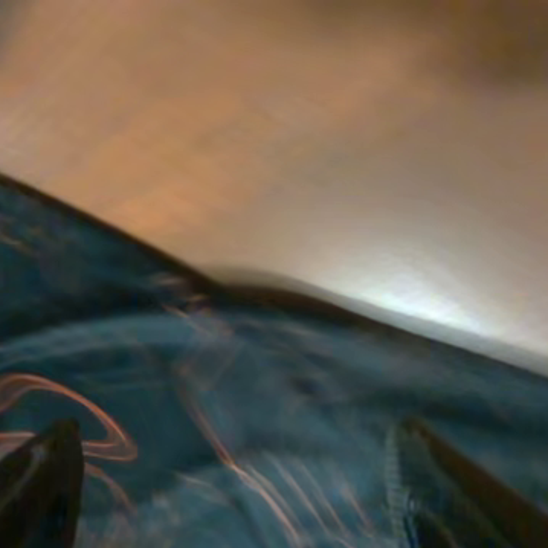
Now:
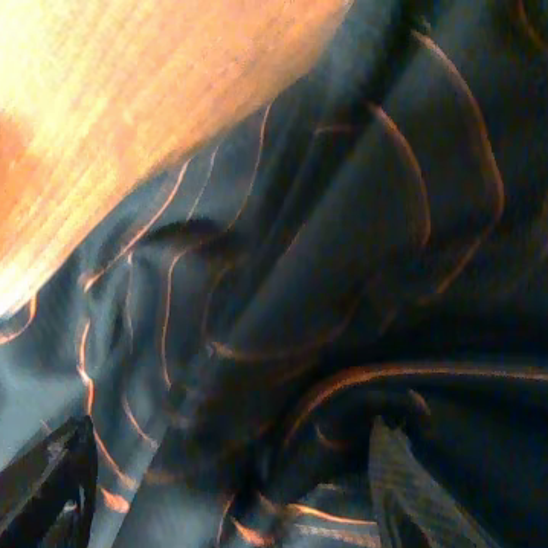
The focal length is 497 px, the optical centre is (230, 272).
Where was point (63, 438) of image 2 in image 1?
on the gripper
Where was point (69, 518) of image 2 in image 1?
on the gripper
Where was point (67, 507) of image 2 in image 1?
on the gripper
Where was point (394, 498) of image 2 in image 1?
on the gripper
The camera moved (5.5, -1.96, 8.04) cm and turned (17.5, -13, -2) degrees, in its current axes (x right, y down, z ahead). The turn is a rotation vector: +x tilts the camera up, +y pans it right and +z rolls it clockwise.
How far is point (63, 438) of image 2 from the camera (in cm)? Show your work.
In image 1: it moves with the camera, so can't triangulate
Depth by eye ≈ 8.1 cm
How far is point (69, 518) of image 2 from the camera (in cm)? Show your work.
In image 1: it moves with the camera, so can't triangulate
Depth by eye ≈ 8.2 cm
